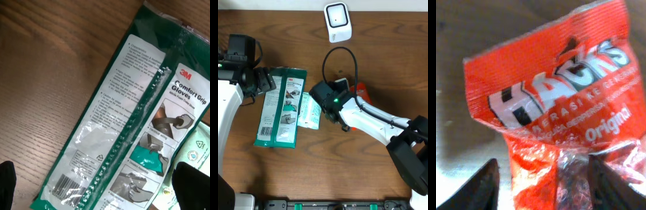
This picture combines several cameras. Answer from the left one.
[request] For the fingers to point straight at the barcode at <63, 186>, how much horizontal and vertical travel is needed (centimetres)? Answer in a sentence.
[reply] It needs 3.6 cm to the left and 12.8 cm down.
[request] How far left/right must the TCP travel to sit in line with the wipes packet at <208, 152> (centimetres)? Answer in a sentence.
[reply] I'd say 14.5 cm to the right.
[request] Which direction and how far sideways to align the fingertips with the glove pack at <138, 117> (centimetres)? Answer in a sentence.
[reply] I'd say 5.6 cm to the right.
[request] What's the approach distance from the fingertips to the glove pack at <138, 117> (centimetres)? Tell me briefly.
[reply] About 13.0 cm along the axis.
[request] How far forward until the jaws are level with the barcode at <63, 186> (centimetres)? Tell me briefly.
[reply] Around 10.0 cm to go.
